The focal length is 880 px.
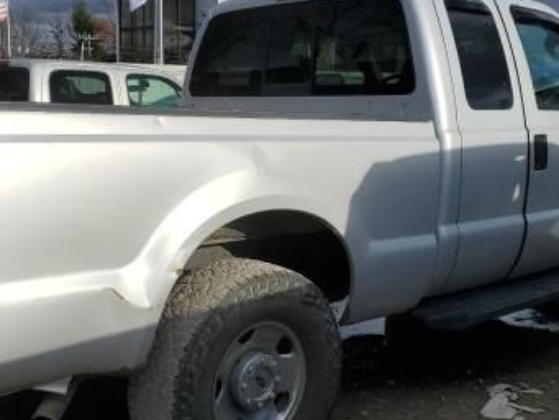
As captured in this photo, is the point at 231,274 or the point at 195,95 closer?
the point at 231,274

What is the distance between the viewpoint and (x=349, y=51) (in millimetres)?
4382

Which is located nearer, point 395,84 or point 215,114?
point 215,114

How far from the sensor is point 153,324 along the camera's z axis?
2954mm

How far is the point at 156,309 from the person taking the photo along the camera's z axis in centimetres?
295

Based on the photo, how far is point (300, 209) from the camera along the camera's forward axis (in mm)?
3375

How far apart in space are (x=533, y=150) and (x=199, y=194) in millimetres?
2106

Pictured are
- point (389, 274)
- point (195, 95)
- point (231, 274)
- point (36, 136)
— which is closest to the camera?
point (36, 136)

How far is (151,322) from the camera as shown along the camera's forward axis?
2.95 metres

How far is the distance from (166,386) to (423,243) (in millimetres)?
1439

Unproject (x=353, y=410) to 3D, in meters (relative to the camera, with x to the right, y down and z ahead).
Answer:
(0.36, 0.97, 4.26)

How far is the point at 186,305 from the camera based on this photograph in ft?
10.0

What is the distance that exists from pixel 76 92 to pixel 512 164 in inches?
219

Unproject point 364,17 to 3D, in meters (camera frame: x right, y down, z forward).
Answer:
(0.41, -0.93, 4.32)

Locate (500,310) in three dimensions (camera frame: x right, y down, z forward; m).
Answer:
(1.05, 0.48, 4.22)

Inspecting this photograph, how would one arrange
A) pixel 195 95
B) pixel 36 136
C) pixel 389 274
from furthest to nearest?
pixel 195 95 > pixel 389 274 > pixel 36 136

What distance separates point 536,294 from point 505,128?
0.86 m

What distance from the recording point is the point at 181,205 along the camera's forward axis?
3.00 metres

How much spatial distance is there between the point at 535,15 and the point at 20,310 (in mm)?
3424

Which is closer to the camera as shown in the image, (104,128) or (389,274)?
(104,128)

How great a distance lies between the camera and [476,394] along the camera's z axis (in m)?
4.52

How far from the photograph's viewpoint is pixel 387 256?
147 inches

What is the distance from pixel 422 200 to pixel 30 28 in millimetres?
48296
